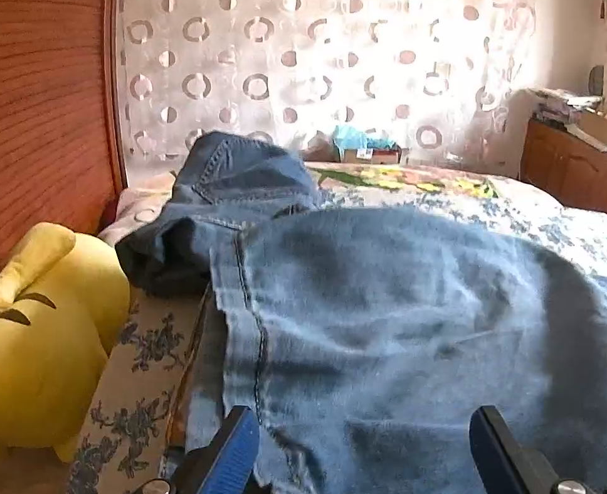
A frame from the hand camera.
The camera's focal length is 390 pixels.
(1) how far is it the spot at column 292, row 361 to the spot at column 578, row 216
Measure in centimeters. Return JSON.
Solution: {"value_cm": 53.7}
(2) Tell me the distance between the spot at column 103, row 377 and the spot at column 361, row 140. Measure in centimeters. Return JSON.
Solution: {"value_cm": 189.7}
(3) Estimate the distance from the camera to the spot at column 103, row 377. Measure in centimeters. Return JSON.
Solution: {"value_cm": 22.6}
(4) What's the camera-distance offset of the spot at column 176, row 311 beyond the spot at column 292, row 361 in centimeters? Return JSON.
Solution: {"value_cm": 12.6}
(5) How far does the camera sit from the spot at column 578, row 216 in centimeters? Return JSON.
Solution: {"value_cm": 48.0}
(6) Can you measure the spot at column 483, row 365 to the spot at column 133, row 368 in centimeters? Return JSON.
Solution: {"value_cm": 22.2}
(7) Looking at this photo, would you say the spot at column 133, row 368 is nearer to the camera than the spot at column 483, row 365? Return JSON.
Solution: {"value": false}
